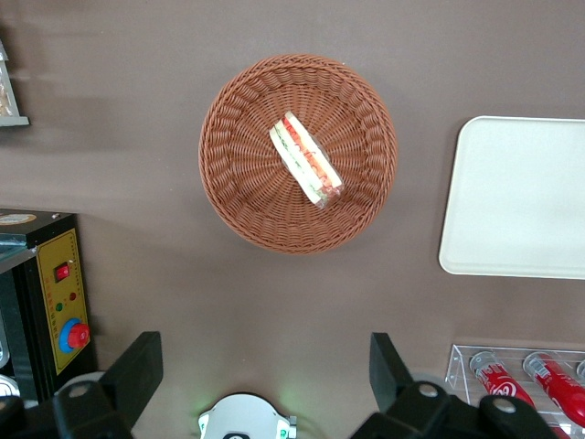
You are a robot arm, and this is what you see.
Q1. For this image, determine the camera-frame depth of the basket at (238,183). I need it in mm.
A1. Around 580 mm

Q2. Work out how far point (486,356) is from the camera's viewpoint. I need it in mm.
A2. Around 659 mm

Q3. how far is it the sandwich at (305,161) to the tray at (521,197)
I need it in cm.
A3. Around 37.5 cm

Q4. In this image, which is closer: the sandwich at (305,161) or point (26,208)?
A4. The sandwich at (305,161)

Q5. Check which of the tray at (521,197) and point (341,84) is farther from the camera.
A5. The tray at (521,197)

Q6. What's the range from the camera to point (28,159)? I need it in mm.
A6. Around 591 mm

